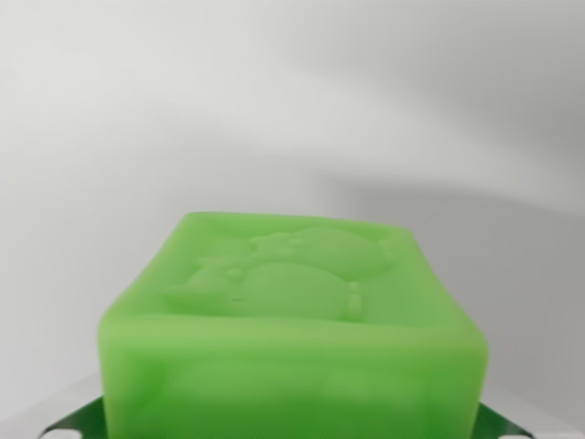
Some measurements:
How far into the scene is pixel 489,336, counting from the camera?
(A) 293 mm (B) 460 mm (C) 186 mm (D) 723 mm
(C)
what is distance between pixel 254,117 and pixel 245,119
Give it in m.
0.003 m.
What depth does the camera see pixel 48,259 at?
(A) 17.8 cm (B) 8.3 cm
(A)
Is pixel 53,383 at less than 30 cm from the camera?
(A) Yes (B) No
(A)
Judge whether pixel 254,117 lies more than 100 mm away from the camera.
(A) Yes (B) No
(A)
